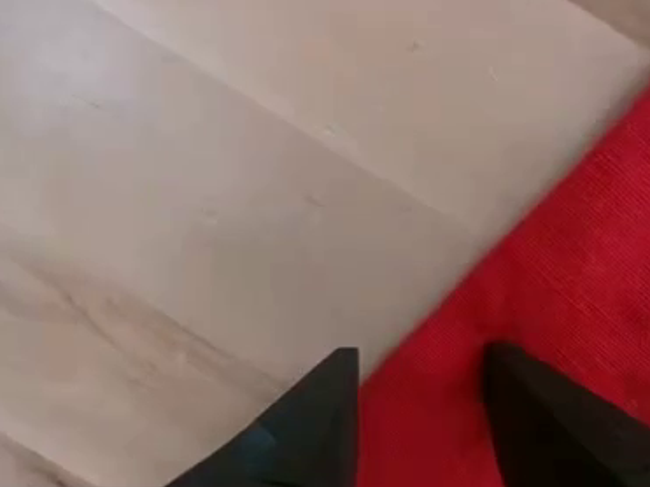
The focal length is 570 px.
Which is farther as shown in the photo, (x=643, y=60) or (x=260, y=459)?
(x=643, y=60)

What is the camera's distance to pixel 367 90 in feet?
0.315

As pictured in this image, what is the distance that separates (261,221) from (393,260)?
2.4cm

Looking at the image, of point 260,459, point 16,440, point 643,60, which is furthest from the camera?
point 16,440

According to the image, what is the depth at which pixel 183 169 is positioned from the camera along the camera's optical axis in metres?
0.102

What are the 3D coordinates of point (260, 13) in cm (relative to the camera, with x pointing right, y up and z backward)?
(-1.0, 3.8, -9.6)

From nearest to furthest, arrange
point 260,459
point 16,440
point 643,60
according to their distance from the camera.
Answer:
point 260,459 < point 643,60 < point 16,440

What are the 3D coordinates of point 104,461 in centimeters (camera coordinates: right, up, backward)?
(-4.4, -4.3, -11.4)

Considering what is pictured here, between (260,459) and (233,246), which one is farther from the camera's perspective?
(233,246)

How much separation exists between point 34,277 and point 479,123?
0.085 metres

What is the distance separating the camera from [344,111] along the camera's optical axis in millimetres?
97

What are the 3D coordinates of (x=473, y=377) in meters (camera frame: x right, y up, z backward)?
(0.028, -0.025, -0.101)

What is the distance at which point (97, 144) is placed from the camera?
0.103 metres

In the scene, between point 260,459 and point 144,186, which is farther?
point 144,186

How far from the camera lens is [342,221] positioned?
100mm

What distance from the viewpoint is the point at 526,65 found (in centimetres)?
9.2

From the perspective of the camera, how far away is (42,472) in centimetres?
11.6

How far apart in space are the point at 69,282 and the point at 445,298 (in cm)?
7.0

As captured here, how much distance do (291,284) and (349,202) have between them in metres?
0.018

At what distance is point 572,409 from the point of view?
7.2 centimetres

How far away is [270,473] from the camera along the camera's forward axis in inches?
2.35

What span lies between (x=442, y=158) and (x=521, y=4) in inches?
1.08
